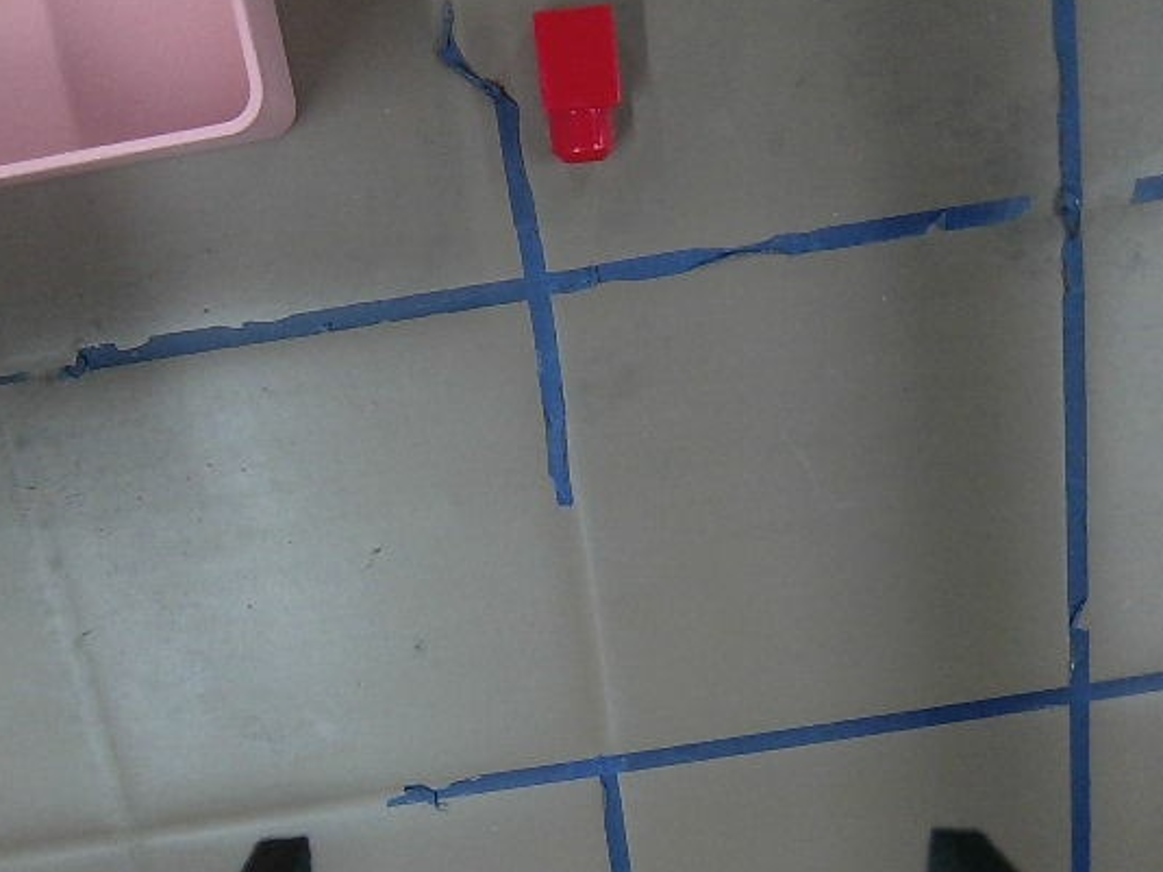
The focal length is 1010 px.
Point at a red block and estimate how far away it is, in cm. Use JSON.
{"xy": [579, 75], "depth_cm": 40.2}
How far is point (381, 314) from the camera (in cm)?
45.3
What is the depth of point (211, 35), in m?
0.422
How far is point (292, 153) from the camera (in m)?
0.436
